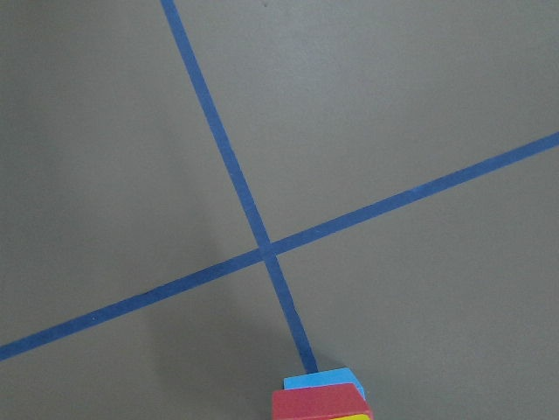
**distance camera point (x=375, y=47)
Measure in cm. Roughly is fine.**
Close to 33 centimetres.

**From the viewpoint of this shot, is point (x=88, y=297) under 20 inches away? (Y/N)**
Y.

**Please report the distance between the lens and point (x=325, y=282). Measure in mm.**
Close to 307 millimetres.

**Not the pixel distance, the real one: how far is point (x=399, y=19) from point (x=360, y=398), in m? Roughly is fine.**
Roughly 0.29 metres in a straight line.

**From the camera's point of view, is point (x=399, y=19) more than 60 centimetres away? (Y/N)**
N.

